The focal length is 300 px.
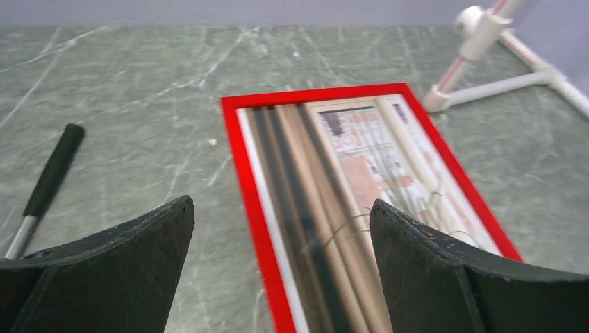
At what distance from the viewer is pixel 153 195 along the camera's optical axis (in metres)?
0.36

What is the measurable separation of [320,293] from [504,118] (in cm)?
50.7

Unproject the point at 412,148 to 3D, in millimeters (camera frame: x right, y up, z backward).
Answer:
(188, 31, -475)

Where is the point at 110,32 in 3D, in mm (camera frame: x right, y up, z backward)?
(-309, 228, -498)

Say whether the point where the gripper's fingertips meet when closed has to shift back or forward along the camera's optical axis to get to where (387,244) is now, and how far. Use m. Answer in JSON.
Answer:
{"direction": "back", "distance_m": 0.027}

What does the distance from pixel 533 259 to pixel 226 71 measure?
541 mm

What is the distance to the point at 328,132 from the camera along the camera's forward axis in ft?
1.53

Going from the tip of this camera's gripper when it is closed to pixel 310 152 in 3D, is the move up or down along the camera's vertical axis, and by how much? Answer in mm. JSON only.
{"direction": "up", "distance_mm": 41}

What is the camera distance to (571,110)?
632 mm

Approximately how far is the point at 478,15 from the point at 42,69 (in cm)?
61.9

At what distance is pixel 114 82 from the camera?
44.5 centimetres

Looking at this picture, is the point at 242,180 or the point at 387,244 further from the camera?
the point at 242,180

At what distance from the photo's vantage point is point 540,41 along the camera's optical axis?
748 mm

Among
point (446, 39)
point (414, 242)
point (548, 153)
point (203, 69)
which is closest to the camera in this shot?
point (414, 242)

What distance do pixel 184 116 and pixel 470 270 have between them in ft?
1.41

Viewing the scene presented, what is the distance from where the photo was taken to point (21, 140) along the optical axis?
36.9 centimetres

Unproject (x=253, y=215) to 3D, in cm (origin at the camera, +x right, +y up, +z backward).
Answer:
(-5.0, -5.7, -36.7)

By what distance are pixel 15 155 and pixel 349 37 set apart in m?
0.58

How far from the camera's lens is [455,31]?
719mm

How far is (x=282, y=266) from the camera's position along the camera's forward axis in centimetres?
34.5

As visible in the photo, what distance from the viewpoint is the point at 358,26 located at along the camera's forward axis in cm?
64.8

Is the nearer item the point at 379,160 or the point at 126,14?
the point at 379,160

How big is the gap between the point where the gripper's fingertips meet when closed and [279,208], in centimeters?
23.4

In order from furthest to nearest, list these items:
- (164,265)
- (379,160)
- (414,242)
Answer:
(379,160), (164,265), (414,242)

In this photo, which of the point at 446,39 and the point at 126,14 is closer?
the point at 126,14

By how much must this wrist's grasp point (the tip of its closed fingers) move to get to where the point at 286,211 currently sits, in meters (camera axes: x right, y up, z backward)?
(-0.003, -0.037, -0.232)

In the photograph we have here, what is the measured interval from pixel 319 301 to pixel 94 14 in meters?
0.56
